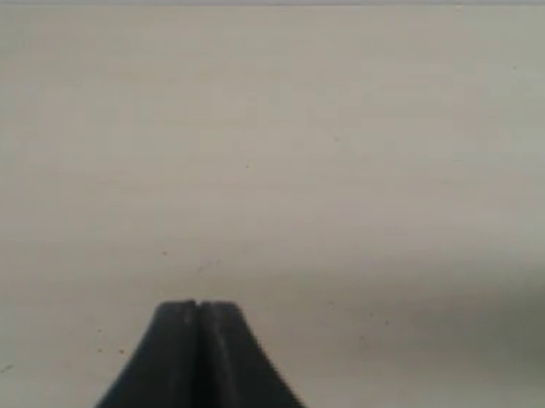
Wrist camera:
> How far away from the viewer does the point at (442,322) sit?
358 millimetres.
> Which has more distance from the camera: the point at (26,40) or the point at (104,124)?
The point at (26,40).
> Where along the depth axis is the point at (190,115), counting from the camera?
497 millimetres.
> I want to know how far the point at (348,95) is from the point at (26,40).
275 millimetres.
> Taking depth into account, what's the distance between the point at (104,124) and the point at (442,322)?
259 millimetres.
